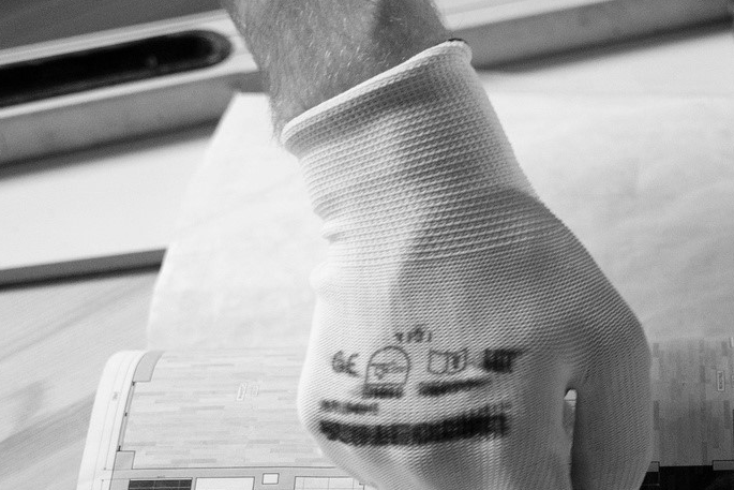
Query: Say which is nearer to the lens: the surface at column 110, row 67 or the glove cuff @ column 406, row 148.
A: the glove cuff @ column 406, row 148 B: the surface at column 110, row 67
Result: A
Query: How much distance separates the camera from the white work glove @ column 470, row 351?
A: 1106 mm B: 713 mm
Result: B
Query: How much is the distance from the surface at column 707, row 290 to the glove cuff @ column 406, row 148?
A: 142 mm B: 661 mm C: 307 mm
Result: A
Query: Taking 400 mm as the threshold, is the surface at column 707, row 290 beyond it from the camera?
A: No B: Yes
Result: B
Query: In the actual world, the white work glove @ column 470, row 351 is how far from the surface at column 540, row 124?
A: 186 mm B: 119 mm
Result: A
